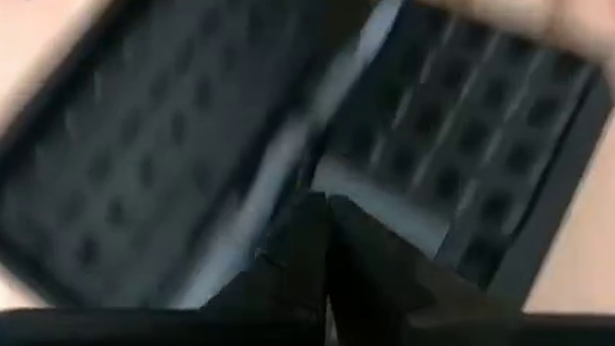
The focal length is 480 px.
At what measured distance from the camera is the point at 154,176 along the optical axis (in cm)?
15.9

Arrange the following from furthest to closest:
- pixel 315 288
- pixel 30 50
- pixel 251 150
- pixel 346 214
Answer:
pixel 30 50
pixel 251 150
pixel 346 214
pixel 315 288

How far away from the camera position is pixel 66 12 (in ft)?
0.724

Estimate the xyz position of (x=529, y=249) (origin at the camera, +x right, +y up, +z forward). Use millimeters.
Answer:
(69, -24, 156)

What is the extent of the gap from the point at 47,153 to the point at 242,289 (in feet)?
0.446

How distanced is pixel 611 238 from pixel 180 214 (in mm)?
140

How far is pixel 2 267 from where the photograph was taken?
0.168m

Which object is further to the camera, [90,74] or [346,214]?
[90,74]

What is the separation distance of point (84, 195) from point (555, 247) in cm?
15.9

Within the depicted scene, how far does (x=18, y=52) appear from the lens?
0.215 metres

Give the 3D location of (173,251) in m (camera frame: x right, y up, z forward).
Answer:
(-0.042, -0.024, 0.147)

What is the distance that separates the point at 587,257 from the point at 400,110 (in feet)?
0.249

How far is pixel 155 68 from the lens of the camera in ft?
0.578

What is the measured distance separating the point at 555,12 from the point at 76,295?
20.5 cm

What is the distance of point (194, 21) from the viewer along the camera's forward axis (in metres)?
0.181

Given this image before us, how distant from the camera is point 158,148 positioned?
163 mm

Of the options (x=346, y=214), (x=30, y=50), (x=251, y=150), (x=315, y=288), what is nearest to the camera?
(x=315, y=288)

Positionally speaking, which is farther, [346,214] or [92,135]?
[92,135]

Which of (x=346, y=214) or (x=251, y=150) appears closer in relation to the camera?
(x=346, y=214)

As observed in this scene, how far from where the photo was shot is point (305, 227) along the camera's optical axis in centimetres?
8.7

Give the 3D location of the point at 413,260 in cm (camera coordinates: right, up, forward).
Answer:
(1.6, -1.3, 7.6)

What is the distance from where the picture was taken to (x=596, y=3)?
7.50 inches

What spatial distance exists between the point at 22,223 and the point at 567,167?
7.31 inches
